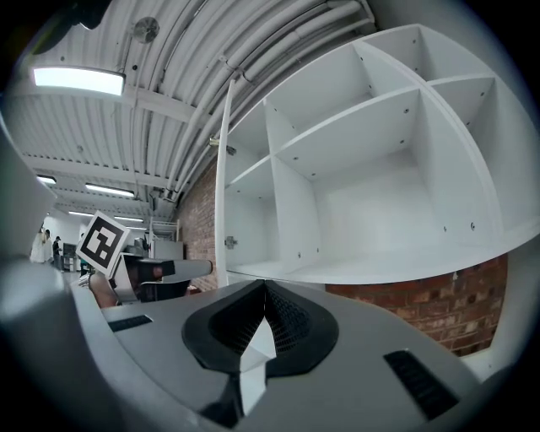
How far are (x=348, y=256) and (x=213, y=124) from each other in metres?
1.46

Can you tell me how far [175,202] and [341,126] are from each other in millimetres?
3568

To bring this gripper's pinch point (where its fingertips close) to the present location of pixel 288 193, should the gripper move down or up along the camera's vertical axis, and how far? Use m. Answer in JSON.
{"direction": "up", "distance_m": 0.112}

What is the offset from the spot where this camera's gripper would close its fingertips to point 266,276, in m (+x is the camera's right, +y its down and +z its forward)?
(-0.001, 0.098, 0.193)

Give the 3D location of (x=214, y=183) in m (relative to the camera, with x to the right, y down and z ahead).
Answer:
(-0.634, -0.376, 1.386)

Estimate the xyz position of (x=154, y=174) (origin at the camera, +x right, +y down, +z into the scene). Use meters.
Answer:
(-2.436, -0.888, 2.094)

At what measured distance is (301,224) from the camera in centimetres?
35.1

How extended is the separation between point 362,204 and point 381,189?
8.1 cm

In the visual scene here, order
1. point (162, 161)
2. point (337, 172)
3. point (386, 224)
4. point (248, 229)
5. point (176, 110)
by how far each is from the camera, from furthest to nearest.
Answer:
point (162, 161) → point (176, 110) → point (248, 229) → point (337, 172) → point (386, 224)

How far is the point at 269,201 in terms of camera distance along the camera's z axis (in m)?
0.63

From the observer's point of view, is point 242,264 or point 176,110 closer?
point 242,264

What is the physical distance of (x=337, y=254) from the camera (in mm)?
404

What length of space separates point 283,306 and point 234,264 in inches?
17.08

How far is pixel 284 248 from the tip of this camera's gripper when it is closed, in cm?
17.2

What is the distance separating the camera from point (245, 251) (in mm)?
516

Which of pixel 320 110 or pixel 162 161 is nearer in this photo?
pixel 320 110

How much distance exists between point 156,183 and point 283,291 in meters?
3.28

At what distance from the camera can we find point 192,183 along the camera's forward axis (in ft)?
6.83

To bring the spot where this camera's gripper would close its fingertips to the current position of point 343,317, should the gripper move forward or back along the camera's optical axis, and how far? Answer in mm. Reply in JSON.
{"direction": "back", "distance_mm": 59}

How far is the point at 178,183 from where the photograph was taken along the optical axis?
189.5cm

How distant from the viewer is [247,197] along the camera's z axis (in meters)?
0.59

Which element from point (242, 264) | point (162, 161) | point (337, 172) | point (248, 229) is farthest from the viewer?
point (162, 161)

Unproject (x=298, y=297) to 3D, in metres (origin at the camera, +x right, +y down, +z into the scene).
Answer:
(0.019, 0.052, 0.073)

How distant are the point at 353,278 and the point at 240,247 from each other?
0.42m

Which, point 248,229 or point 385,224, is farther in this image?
point 248,229

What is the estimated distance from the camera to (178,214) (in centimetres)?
277.3

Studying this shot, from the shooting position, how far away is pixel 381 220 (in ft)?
1.05
